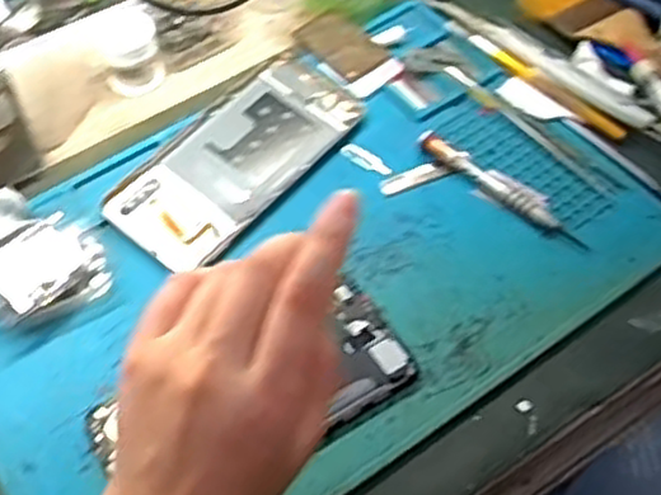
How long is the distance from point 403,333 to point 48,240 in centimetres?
20.0

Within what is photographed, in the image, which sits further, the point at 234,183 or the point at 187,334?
the point at 234,183

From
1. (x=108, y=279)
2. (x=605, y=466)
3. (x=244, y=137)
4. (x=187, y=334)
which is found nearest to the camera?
(x=187, y=334)

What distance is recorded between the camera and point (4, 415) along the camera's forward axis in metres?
0.413

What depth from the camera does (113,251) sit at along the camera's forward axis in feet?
1.518

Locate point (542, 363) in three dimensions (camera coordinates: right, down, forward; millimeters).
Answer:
(107, 59, 428)

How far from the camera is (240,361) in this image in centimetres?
30.2

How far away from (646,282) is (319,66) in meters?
0.237

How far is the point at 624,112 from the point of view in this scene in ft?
1.668

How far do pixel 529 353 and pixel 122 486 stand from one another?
21.6cm

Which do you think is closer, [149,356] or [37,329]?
[149,356]

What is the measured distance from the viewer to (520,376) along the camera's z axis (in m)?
0.424

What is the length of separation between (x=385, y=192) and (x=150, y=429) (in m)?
0.225

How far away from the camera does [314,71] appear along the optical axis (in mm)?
533

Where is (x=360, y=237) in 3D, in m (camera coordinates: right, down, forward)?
(0.017, -0.005, 0.467)

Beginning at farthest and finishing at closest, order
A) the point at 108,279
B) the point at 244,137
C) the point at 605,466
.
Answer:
the point at 605,466, the point at 244,137, the point at 108,279

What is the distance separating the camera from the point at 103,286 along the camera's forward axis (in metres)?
0.456

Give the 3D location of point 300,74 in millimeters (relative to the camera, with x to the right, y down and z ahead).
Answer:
(-19, -111, 530)

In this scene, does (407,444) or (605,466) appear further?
(605,466)

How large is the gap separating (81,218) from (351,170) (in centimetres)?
15.9

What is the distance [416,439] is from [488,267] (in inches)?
4.25

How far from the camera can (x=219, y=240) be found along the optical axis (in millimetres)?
469

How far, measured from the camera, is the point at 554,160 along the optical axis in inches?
19.49
